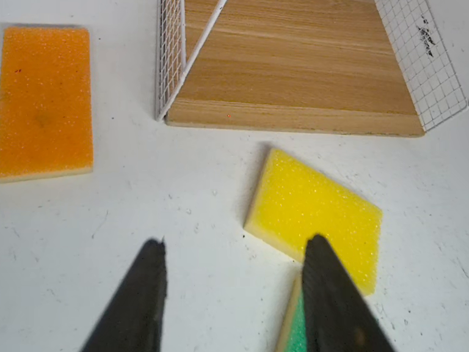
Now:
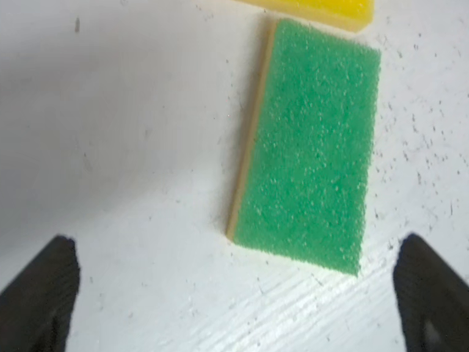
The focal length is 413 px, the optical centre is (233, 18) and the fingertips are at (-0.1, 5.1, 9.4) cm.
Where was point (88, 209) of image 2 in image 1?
out of view
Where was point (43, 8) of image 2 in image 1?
[142, 222]
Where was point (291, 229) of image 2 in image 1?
out of view
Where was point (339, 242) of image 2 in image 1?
out of view
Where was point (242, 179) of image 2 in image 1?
out of view
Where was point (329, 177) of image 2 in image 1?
out of view
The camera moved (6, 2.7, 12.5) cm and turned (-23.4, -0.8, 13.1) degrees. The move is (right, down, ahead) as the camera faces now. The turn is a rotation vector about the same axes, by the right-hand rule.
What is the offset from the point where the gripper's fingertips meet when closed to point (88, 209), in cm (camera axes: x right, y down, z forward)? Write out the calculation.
Match in image 1: out of view, so can't triangulate
Depth by eye ≈ 20.8 cm
Right of the camera ≈ -7.3 cm
Down from the camera ≈ 9.0 cm
From the fingertips = (right, down, depth) − fingertips = (-7.3, 9.0, 20.8) − (-0.1, 5.1, 9.4) = (-7.2, 3.9, 11.4) cm
Between the fingers? no
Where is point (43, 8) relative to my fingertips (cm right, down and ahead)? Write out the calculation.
Match in image 1: (142, 222)
Lens distortion: small
Corrected for the turn = (142, 222) rotated by (23.4, 0.8, -13.1) degrees = (183, 52)
Shift in x = 183 − 43 = 140 px
Pixels from centre = 183 − 233 = -50 px
Depth = (focal length × move right − pixels from centre × move ahead) / shift = (413 × 6 − (-50) × 12.5) / 140 = (2478 − (-625)) / 140 = 3103 / 140 = 22.2 cm
Right of the camera = (x − centre x) × depth / focal length = (43 − 233) × 22.2 / 413 = -10.2 cm
Down from the camera = (y − centre y) × depth / focal length = (8 − 18) × 22.2 / 413 = -0.5 cm
From the fingertips = (right, down, depth) − fingertips = (-10.2, -0.5, 22.2) − (-0.1, 5.1, 9.4) = (-10.1, -5.6, 12.8) cm
Between the fingers? no
